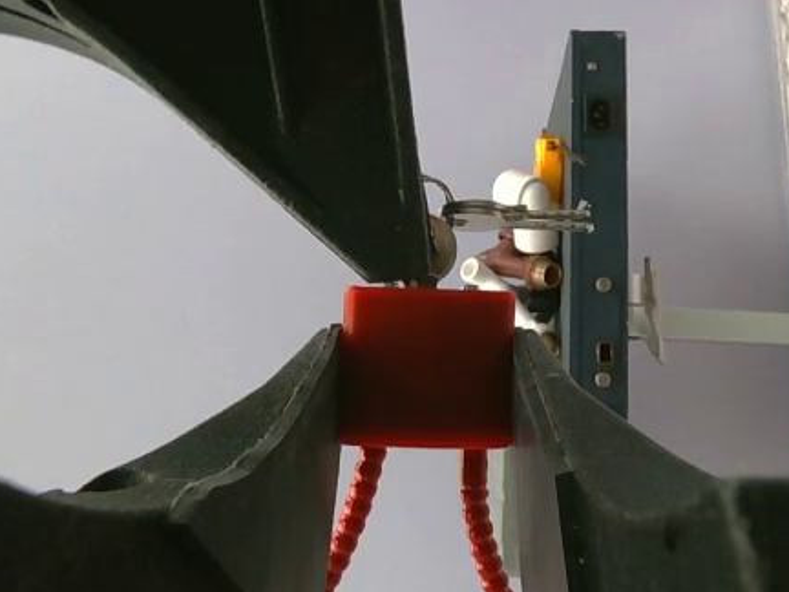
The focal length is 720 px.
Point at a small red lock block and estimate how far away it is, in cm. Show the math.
Position in the image: (426, 349)
Endpoints: (425, 445), (429, 288)
Size in pixels = sqrt((429 - 425)**2 + (445 - 288)**2) = 157 px
Actual size ~ 2.9 cm
Depth = focal length * actual size / size in pixels = 720 * 2.9 / 157 = 13.3 cm
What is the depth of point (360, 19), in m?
0.134
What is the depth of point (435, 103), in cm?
87.0
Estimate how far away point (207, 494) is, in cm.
6.5
